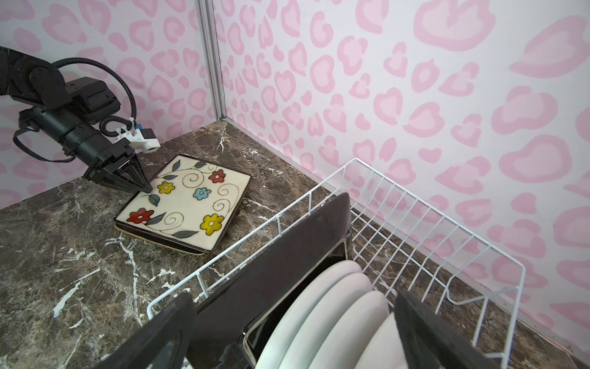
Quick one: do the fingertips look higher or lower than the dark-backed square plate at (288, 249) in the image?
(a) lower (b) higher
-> a
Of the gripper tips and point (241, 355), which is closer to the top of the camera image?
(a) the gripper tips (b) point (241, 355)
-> a
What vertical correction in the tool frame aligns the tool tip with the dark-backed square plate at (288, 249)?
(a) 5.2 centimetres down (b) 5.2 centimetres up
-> a
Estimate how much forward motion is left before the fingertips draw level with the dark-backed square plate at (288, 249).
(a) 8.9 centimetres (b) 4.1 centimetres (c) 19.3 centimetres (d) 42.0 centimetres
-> a
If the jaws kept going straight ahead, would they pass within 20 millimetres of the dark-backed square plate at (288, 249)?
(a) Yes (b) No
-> b
